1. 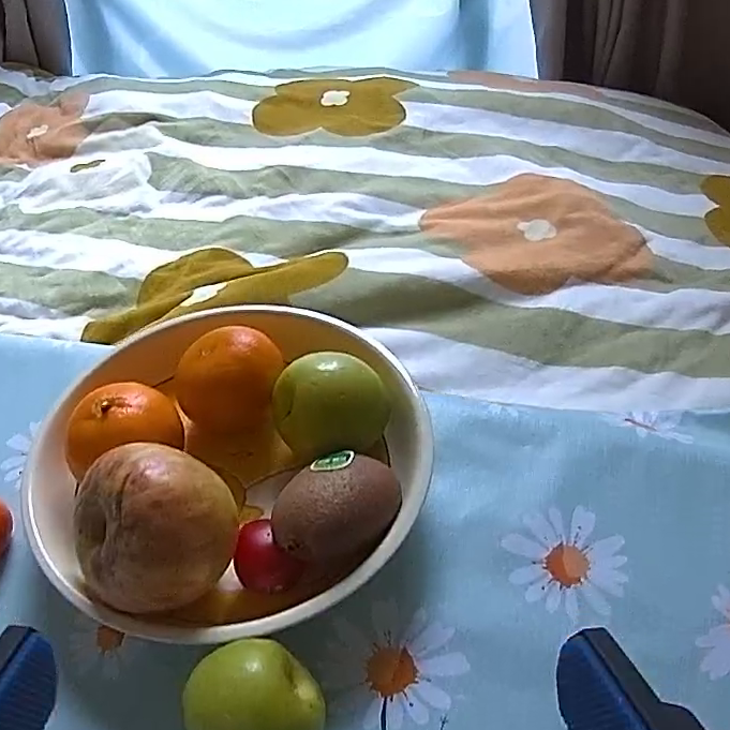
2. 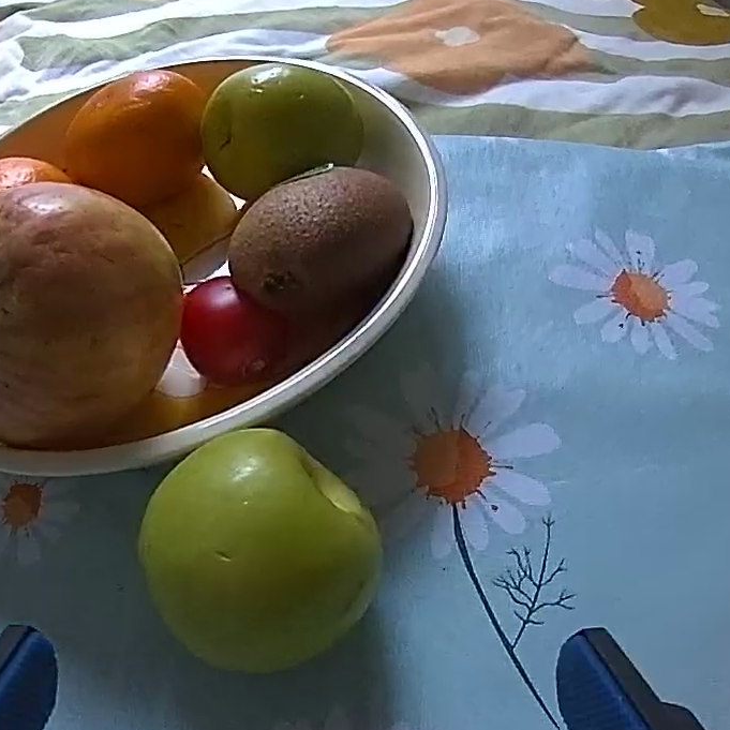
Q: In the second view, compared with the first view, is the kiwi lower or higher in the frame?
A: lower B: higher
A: B: higher
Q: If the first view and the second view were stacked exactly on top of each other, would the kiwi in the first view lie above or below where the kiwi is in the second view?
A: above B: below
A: B: below
